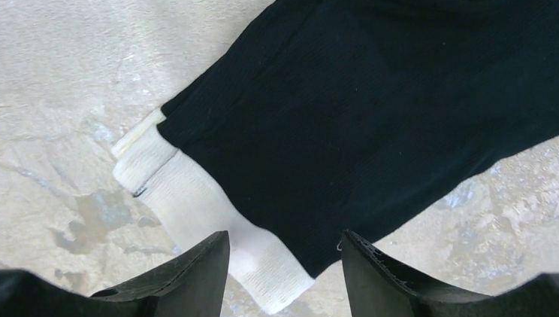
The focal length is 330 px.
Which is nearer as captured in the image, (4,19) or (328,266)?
(4,19)

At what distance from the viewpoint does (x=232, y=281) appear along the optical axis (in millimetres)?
207

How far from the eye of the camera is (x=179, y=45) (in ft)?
0.501

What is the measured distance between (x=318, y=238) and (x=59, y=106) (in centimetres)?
14.9

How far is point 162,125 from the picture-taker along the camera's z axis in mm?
156

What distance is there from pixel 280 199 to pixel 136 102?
0.088 meters

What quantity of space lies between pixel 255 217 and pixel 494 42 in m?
0.152

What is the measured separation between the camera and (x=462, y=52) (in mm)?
157

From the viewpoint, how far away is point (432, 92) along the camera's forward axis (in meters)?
0.163

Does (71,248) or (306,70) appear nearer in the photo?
(306,70)

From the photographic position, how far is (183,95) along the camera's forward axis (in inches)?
6.12

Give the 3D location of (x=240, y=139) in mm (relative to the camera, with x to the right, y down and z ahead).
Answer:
(-20, -9, 166)

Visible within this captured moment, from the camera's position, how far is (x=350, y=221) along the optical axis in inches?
7.24

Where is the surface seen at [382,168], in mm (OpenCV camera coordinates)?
(55, 5, 174)

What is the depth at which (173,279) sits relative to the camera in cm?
8.3

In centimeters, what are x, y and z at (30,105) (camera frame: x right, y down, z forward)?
(-11.9, -2.5, 15.7)

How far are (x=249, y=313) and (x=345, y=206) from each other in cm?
10.2

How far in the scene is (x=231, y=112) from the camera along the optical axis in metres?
0.158

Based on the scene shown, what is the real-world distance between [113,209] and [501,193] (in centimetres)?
23.3

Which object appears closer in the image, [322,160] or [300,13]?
[300,13]

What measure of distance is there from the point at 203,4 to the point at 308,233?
129 mm
